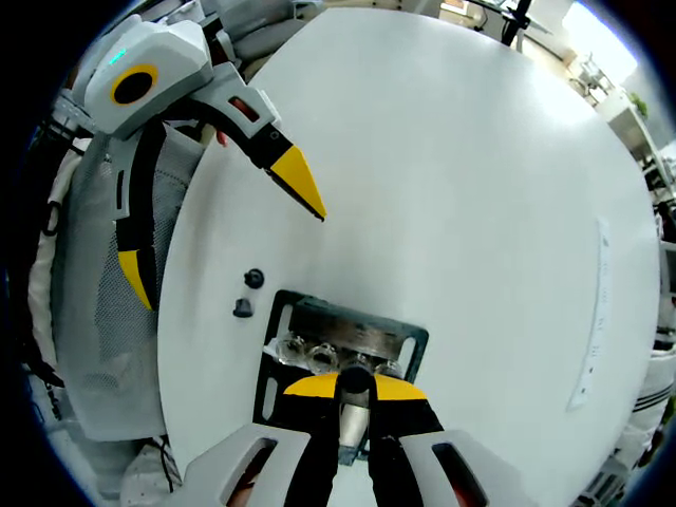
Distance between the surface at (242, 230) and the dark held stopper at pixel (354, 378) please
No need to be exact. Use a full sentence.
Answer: The distance of the surface at (242, 230) from the dark held stopper at pixel (354, 378) is about 0.17 metres.
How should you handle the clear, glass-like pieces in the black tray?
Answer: Grip them gently and avoid knocking them together, since they may be fragile.
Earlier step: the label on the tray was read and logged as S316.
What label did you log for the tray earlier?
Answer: The tray's label was logged as S316.
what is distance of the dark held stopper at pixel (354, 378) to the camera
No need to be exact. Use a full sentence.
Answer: The dark held stopper at pixel (354, 378) lies at roughly 0.11 metres from the camera.
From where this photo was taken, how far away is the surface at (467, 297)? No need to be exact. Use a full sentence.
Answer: The camera is separated from the surface at (467, 297) by 0.19 metres.
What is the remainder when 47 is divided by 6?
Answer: The remainder is 5.
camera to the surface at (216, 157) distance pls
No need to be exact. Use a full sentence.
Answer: The photo places the surface at (216, 157) at a depth of 0.21 metres.
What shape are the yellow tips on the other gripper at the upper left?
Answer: They are pointed and taper like narrow triangles.
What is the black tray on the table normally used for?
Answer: It is normally used for holding and carrying small items together.
